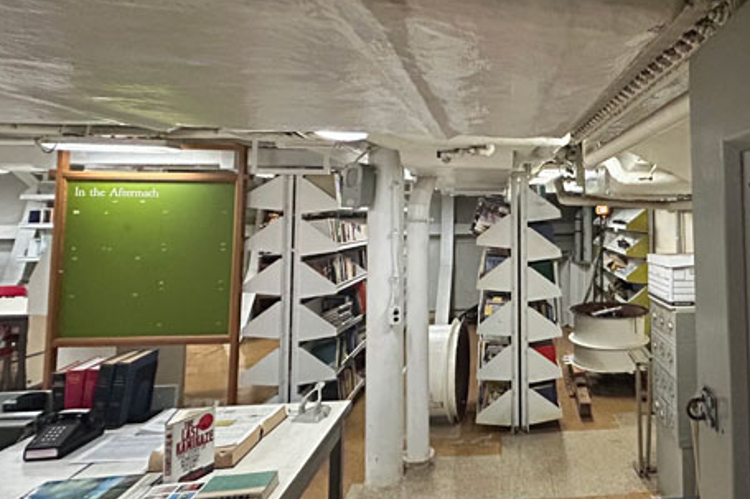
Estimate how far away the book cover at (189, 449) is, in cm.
191.8
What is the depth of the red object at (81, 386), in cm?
249.6
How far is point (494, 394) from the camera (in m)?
4.562
